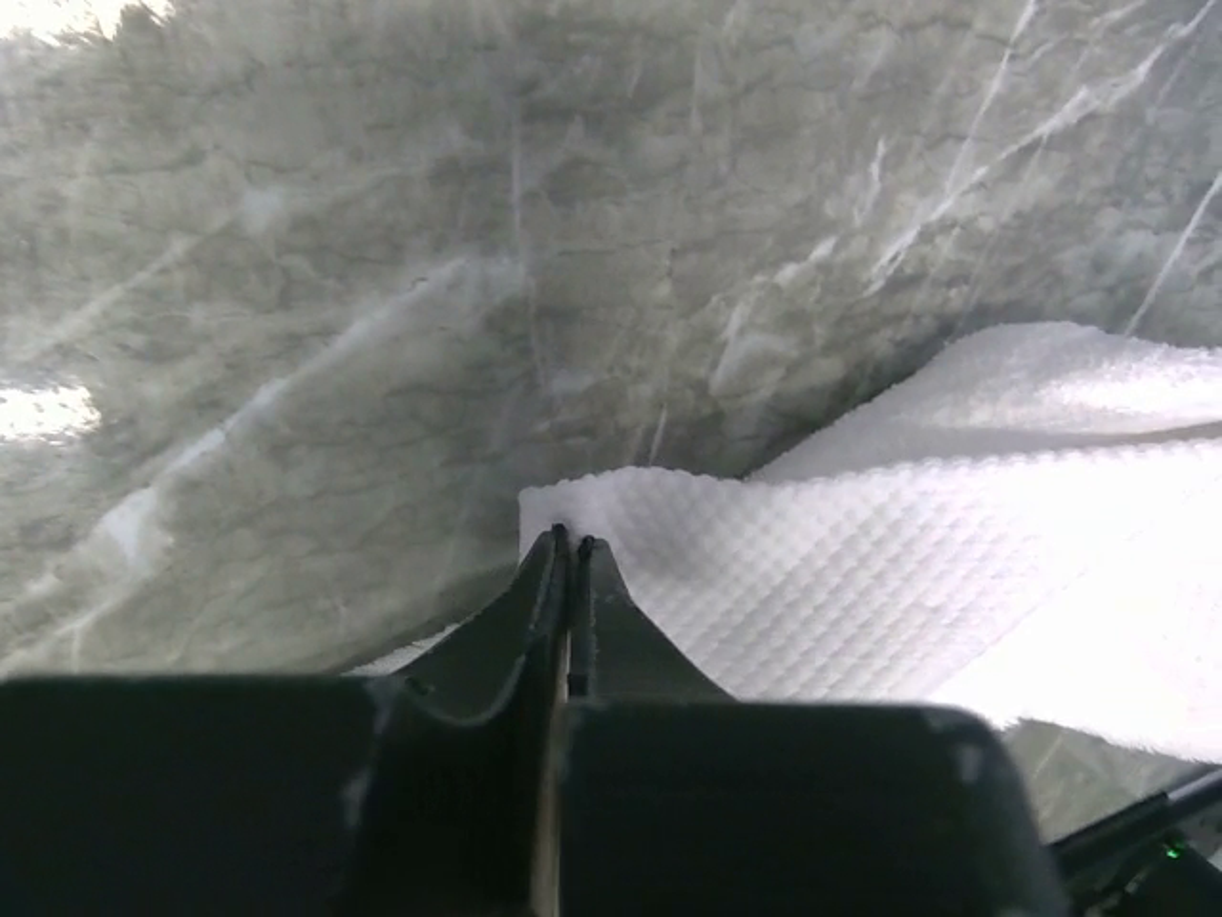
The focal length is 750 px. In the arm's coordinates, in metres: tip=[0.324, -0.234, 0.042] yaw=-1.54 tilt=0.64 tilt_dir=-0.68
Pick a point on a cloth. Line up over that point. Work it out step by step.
Cloth: at (860, 574)
Where the gripper would land: (547, 516)
Gap right in the picture ≈ 0.056 m
Gap up in the picture ≈ -0.008 m
Picture right, in the arm's axes = (cos(yaw), sin(yaw)) = (cos(-1.54), sin(-1.54)) = (0.031, -1.000)
Picture up, in the arm's axes = (-sin(yaw), cos(yaw)) = (1.000, 0.031)
Move = gap right · picture right + gap up · picture up = 0.056 · (0.031, -1.000) + (-0.008) · (1.000, 0.031) = (-0.006, -0.056) m
Target = tip + move = (0.324, -0.234) + (-0.006, -0.056) = (0.318, -0.290) m
Distance to move = √((-0.006)² + (-0.056)²) = 0.056 m
Lined up before the move (within 0.02 m)? 0.056 ≥ 0.02, so no
